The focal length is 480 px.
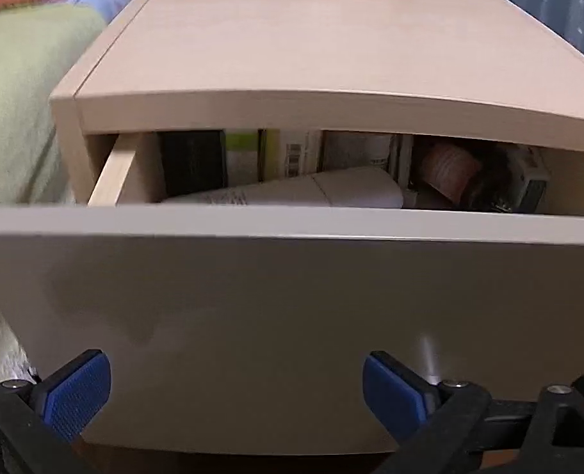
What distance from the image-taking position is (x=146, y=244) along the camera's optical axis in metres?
0.148

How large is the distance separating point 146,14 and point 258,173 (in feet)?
0.508

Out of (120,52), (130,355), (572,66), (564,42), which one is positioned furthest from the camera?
(564,42)

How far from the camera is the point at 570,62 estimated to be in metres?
0.323

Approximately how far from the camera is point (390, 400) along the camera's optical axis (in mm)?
119

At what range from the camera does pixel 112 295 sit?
0.165 m

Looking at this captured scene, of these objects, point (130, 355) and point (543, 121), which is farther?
point (543, 121)

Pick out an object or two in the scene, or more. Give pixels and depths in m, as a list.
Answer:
- white tube (300, 190): 0.313 m

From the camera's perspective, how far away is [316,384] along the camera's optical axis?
209 mm

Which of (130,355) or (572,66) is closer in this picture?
(130,355)

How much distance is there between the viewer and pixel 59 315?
0.173 m

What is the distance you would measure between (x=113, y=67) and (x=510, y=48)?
11.12 inches

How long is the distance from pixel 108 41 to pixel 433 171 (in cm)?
25.2

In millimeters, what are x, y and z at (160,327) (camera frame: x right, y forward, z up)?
(-50, 179, -35)

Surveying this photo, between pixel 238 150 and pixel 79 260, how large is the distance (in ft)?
0.646

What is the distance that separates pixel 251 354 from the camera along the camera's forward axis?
193mm

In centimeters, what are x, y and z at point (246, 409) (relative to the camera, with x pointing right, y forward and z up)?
(-2.1, 22.2, -8.3)

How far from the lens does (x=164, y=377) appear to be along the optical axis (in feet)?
0.669
